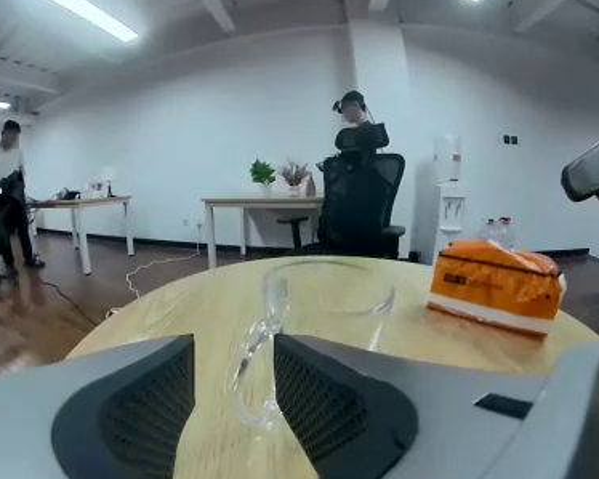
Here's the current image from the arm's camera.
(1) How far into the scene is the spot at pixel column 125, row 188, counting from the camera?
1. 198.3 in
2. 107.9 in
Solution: 2.
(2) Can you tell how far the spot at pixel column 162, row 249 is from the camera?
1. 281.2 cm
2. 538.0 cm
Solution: 1.
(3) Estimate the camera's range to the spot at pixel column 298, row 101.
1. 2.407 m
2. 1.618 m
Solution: 1.
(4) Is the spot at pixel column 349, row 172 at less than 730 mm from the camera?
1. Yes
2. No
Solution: 2.
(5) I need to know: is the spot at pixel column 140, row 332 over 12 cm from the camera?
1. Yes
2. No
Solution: 1.
